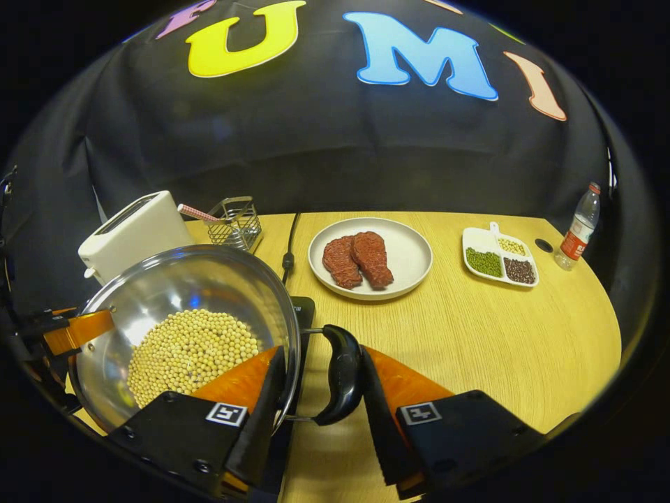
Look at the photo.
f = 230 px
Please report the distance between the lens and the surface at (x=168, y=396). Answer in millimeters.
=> 55 millimeters
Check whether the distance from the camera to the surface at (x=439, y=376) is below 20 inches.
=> yep
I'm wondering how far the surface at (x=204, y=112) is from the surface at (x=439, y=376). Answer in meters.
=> 0.737 meters
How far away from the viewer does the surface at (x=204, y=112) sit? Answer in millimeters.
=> 384 millimeters
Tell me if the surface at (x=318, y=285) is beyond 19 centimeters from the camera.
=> yep
